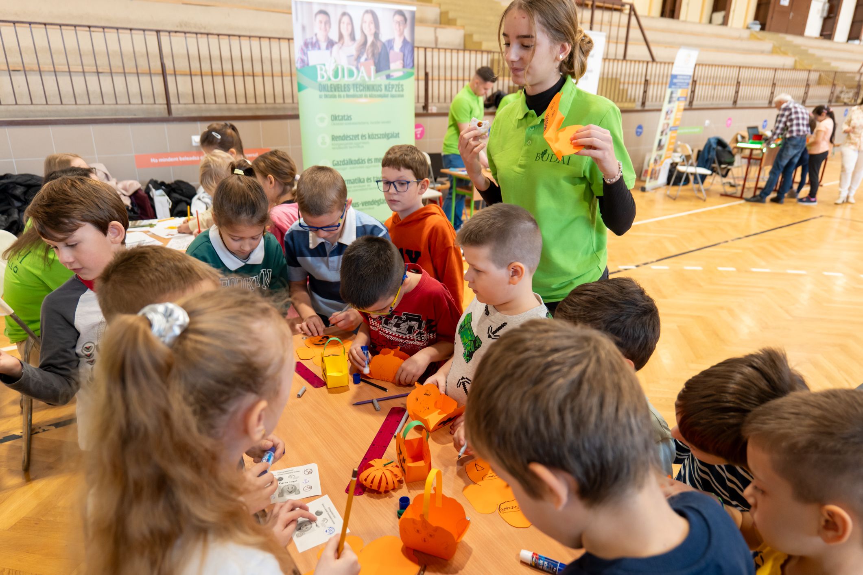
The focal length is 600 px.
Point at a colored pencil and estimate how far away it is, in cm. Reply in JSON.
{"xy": [347, 511], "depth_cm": 87.7}
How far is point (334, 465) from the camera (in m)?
1.174
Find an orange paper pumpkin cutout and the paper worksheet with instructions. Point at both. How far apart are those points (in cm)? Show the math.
Orange paper pumpkin cutout: at (433, 521), depth: about 95.1 cm
Paper worksheet with instructions: at (318, 526), depth: about 103.9 cm
Gap across the image: about 20.4 cm
Depth gap = 103.9 - 95.1 = 8.8 cm
Distance = sqrt(gap across the image^2 + depth gap^2) = sqrt(20.4^2 + 8.8^2) = 22.2 cm
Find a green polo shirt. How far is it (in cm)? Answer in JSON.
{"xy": [558, 186], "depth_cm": 151.0}
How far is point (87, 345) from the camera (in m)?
1.494
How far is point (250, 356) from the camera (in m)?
0.794
